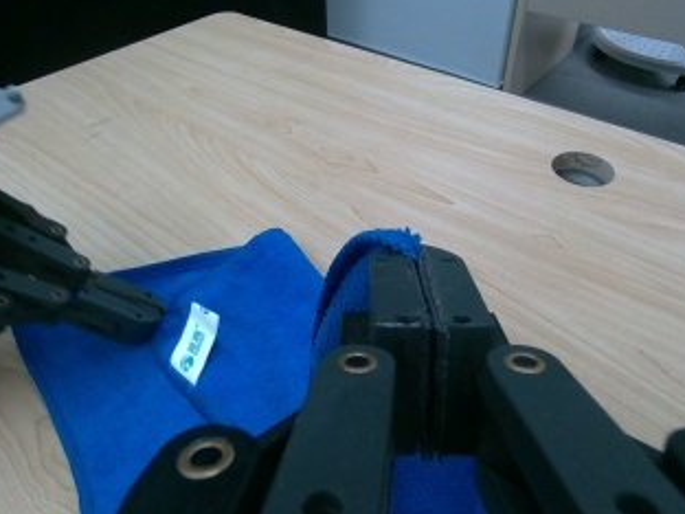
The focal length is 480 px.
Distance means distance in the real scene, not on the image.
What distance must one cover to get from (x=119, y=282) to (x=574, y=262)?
0.920 feet

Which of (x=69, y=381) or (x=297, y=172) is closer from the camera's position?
(x=69, y=381)

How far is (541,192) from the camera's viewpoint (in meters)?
0.362

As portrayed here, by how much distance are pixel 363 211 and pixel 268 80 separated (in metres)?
0.248

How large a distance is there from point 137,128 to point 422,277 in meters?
0.442

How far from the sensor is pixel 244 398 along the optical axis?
24.7cm

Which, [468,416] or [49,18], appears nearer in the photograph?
[468,416]

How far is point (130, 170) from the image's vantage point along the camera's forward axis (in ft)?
1.360

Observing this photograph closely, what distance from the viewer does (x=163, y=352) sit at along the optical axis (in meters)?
0.269

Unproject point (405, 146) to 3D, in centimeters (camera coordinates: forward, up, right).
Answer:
(41.7, 9.7, 5.6)

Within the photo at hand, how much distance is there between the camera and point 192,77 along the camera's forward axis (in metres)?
0.534

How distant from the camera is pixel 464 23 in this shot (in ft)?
4.913

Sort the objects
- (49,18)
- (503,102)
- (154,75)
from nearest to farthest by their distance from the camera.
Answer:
1. (503,102)
2. (154,75)
3. (49,18)

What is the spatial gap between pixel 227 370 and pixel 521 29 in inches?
59.67

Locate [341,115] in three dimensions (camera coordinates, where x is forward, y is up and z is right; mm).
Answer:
(462, 137, 0)

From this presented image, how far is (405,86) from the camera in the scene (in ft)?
1.629

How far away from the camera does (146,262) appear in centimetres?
33.5
